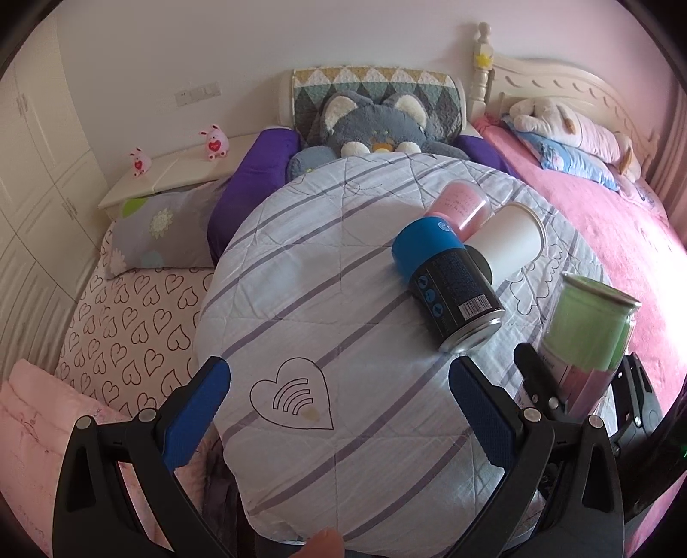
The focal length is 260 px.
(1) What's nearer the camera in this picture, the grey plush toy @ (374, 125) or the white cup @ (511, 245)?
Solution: The white cup
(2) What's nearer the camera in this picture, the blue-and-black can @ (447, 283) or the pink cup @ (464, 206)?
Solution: The blue-and-black can
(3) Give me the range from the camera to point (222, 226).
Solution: 58.1 centimetres
